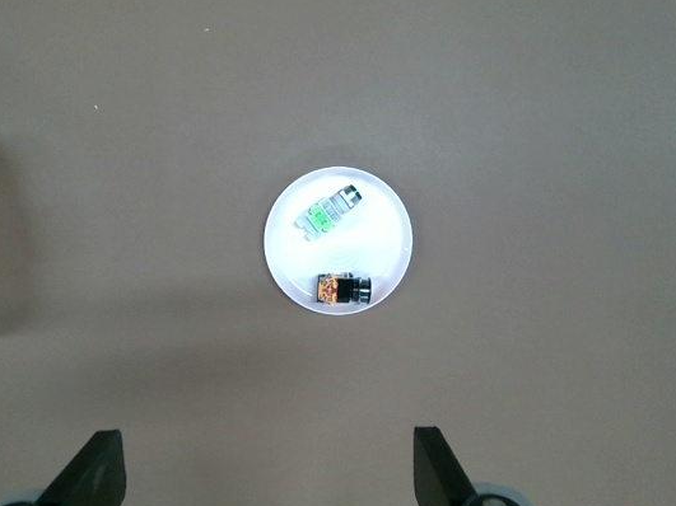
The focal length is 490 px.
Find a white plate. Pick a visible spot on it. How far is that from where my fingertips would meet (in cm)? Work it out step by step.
Where the fingertips would meet: pixel (268, 438), depth ≈ 16.4 cm
White plate: pixel (369, 243), depth ≈ 62.7 cm
Forward = object depth - fingertip depth = 62.7 - 16.4 = 46.3 cm
Right of the fingertips ≈ 9.9 cm
Down from the fingertips ≈ -7.9 cm
Distance = sqrt(forward^2 + right^2 + down^2) = sqrt(46.3^2 + 9.9^2 + (-7.9)^2) = 48.0 cm
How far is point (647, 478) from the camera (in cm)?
66.4
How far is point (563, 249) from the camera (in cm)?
63.2
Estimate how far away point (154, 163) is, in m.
0.62
